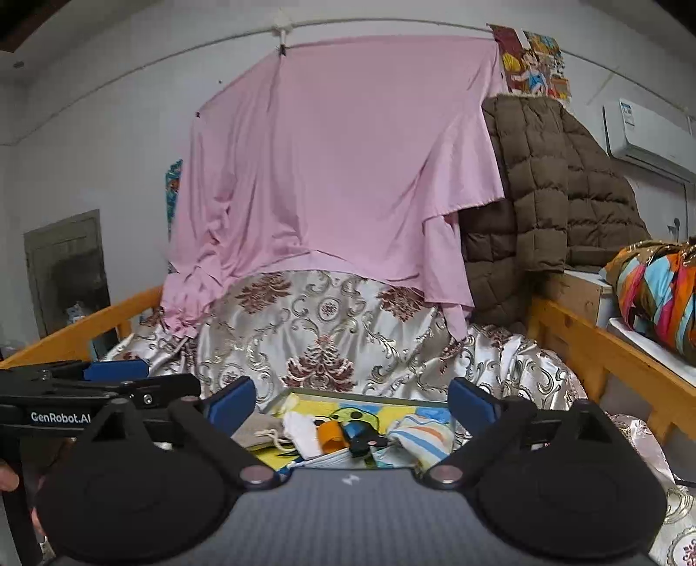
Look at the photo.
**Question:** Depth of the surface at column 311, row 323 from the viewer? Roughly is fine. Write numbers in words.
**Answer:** thirty inches

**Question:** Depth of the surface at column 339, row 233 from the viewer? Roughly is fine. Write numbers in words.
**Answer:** forty-three inches

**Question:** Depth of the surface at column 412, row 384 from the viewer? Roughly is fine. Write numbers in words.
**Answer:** twenty-six inches

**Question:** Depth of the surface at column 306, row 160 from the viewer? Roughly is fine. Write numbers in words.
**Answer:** forty-two inches

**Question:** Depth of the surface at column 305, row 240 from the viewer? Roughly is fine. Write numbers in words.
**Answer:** forty-two inches

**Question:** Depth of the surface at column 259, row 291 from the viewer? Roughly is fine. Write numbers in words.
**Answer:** thirty-three inches

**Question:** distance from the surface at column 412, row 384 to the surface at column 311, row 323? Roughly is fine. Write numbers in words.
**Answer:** eleven inches

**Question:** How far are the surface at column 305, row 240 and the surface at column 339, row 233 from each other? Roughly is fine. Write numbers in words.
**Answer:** five inches

